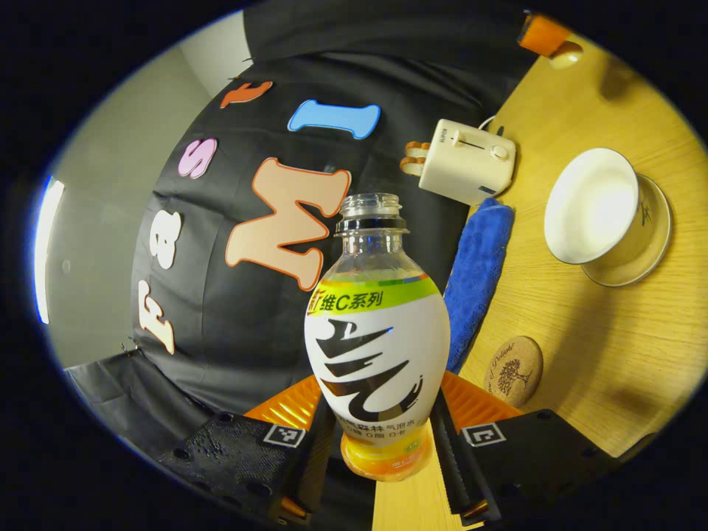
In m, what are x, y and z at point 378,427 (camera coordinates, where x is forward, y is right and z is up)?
(0.083, 0.008, -0.083)

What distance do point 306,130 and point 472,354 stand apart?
87.8 centimetres

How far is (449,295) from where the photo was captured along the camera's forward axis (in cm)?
43.1

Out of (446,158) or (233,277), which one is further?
(233,277)

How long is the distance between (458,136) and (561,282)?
35.5cm

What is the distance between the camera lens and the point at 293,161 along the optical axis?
0.71 meters

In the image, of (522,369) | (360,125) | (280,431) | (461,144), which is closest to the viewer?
(280,431)

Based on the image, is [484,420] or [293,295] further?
[293,295]

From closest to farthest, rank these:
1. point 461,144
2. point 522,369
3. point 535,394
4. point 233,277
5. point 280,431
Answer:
point 280,431 → point 535,394 → point 522,369 → point 461,144 → point 233,277

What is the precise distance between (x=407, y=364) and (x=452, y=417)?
0.127 feet

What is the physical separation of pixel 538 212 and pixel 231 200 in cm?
88.4

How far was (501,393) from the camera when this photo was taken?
0.630ft

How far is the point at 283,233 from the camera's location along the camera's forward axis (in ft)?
2.36

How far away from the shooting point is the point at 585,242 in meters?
0.12

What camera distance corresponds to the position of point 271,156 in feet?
2.36

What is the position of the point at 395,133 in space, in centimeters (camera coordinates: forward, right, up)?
(66.1, 12.1, 49.4)

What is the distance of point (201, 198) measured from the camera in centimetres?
78.1

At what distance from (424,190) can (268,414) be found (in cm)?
73.4

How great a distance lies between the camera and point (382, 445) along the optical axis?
0.09 metres

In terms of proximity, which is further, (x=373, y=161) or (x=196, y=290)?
(x=196, y=290)

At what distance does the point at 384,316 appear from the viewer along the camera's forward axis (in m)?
0.08

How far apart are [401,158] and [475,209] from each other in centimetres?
29.7

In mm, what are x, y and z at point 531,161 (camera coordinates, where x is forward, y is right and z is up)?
(297, 309, 218)
